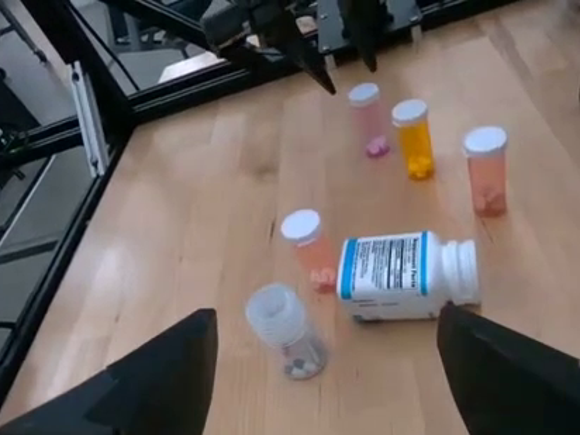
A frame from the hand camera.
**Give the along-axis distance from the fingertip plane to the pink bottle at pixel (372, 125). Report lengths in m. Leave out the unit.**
0.320

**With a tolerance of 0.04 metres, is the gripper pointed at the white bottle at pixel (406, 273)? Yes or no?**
No

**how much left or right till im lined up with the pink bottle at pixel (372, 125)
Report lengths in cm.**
right: 5.9

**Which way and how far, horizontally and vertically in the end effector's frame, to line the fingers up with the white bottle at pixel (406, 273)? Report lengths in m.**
right: 0.056, then down: 0.050

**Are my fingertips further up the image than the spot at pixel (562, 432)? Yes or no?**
Yes

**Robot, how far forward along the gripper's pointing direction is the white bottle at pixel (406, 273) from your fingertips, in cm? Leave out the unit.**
15.4

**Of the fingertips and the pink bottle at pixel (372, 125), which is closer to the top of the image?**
The pink bottle at pixel (372, 125)

